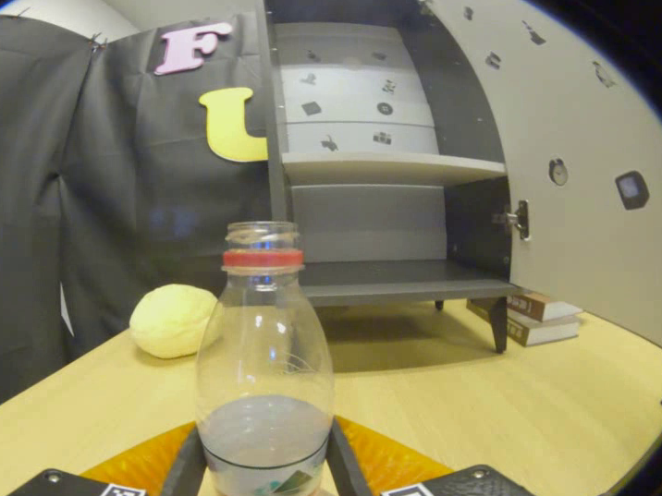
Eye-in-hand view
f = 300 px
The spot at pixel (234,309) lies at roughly 0.102 metres from the camera.
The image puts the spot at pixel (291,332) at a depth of 0.103 metres.
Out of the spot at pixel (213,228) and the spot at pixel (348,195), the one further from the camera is the spot at pixel (213,228).
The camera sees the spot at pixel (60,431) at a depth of 0.165 metres.
